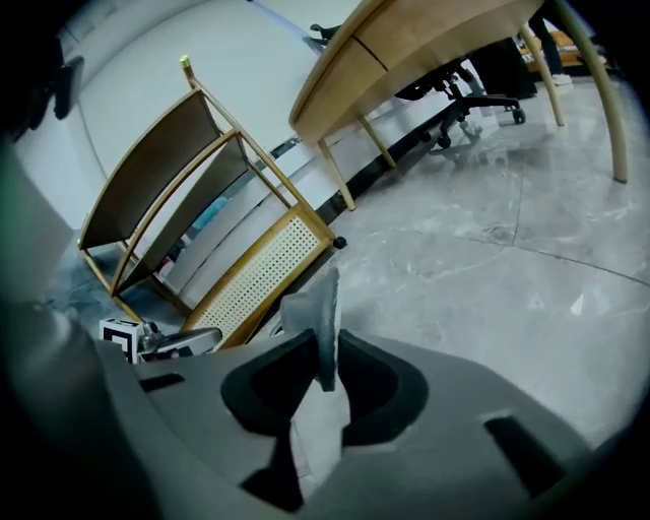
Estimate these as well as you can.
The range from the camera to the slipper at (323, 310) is 97 millimeters.
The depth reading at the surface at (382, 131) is 763 millimeters.
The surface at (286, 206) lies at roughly 640 millimeters from the camera.
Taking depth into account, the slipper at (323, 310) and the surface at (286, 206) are 624 millimeters apart.
